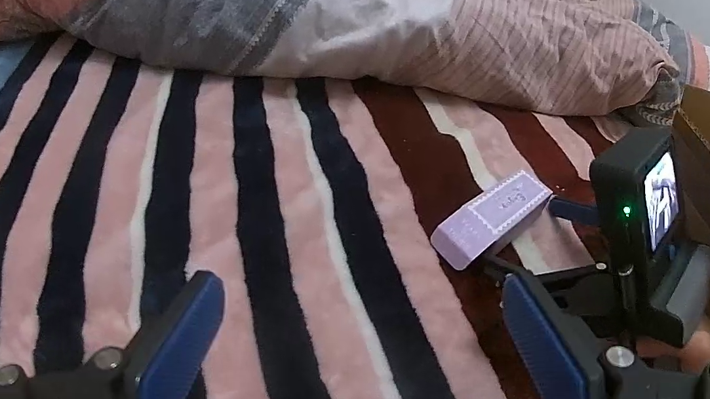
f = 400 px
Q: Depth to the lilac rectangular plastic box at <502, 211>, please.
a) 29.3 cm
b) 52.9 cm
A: a
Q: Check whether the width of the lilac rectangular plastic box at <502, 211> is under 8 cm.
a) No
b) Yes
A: b
